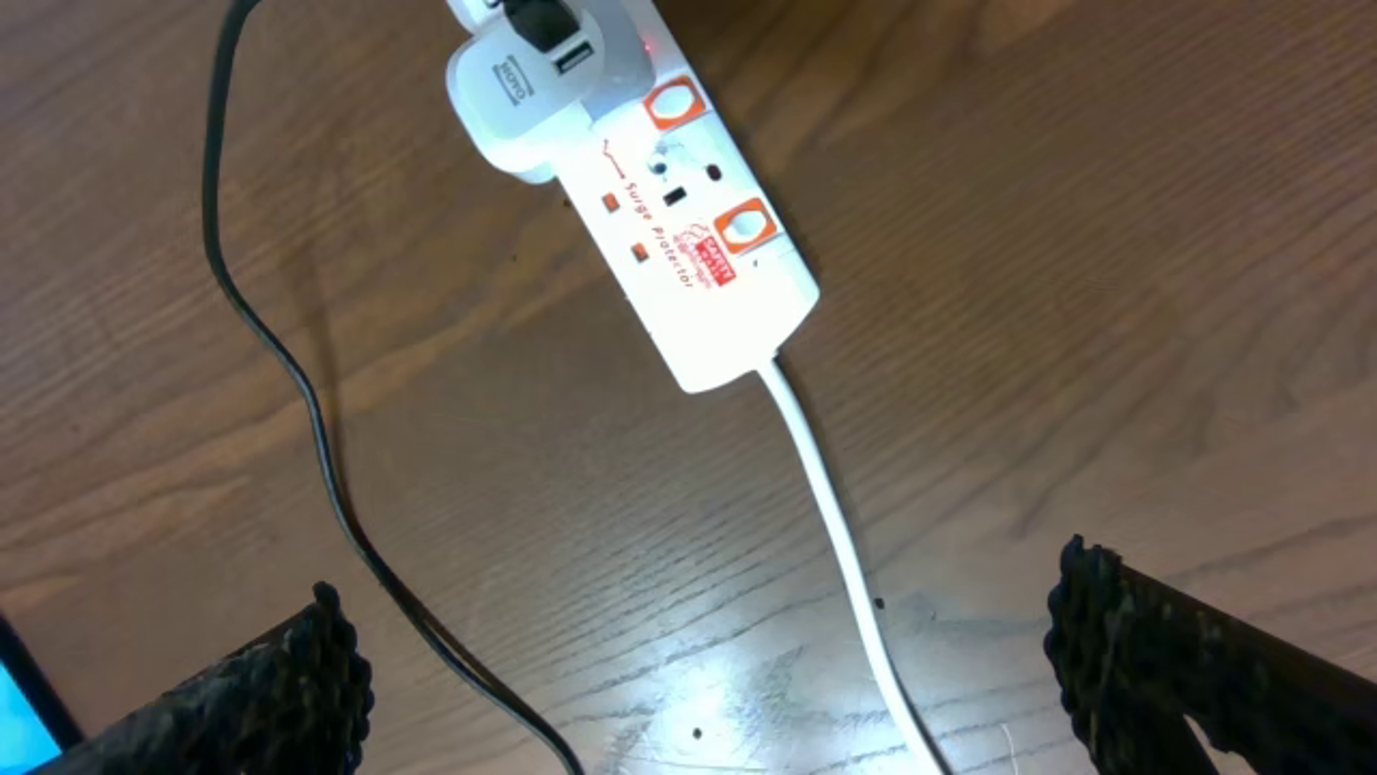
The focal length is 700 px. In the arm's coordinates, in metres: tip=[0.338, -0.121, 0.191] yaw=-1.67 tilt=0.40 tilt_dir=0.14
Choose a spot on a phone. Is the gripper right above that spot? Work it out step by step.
Phone: at (39, 730)
Spot straight below the gripper: (733, 450)
Offset right in the image ≈ -0.335 m
Offset up in the image ≈ -0.141 m
Image right, in the arm's axes = (cos(yaw), sin(yaw)) = (cos(-1.67), sin(-1.67)) = (-0.099, -0.995)
Image up, in the arm's axes = (-sin(yaw), cos(yaw)) = (0.995, -0.099)
Move = offset right × image right + offset up × image up = -0.335 × (-0.099, -0.995) + (-0.141) × (0.995, -0.099) = (-0.107, 0.347) m
New position = tip + move = (0.338, -0.121) + (-0.107, 0.347) = (0.231, 0.226) m
Distance to move = √((-0.107)² + 0.347²) = 0.363 m
Lined up (within 0.02 m)? 0.363 ≥ 0.02, so no
